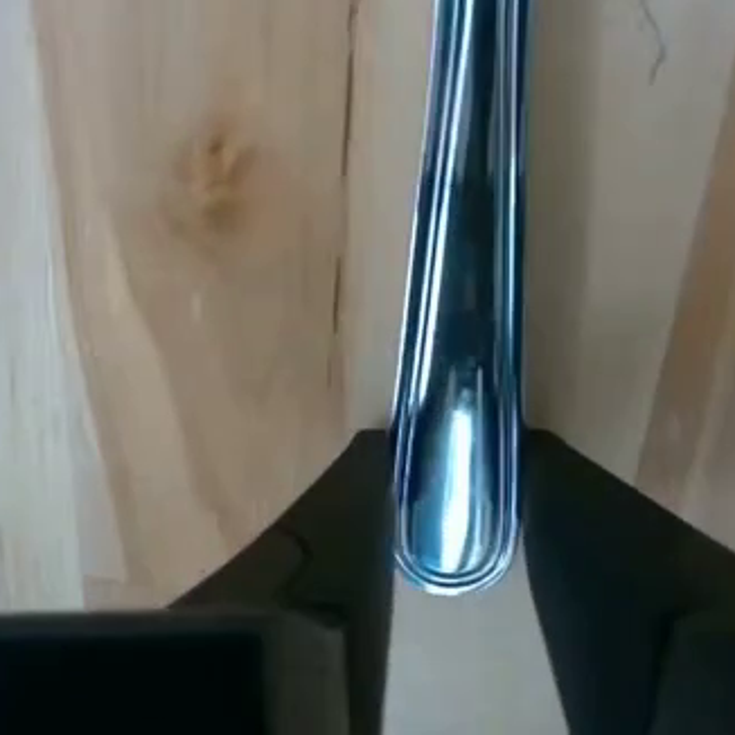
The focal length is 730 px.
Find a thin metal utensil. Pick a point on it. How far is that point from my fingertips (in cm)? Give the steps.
Where the fingertips would meet: at (459, 463), depth ≈ 11.0 cm
Thin metal utensil: at (458, 377), depth ≈ 9.7 cm
Forward = object depth - fingertip depth = 9.7 - 11.0 = -1.3 cm
Right of the fingertips ≈ -0.1 cm
Down from the fingertips ≈ -1.4 cm
Straight-line distance = sqrt(forward^2 + right^2 + down^2) = sqrt((-1.3)^2 + (-0.1)^2 + (-1.4)^2) = 1.9 cm
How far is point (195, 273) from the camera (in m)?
0.09
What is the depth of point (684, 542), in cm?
7.1
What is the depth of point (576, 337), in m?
0.10
